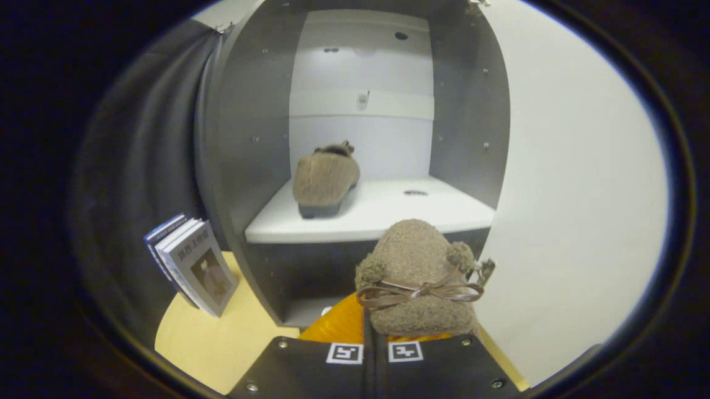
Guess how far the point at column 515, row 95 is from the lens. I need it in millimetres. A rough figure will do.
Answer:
About 170mm.
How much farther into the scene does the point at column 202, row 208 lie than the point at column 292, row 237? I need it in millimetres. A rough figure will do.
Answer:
About 480mm.
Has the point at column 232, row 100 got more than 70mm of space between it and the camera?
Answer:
Yes.
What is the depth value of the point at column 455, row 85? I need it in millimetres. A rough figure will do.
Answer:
About 316mm.
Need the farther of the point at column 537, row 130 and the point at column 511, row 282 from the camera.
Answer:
The point at column 511, row 282.
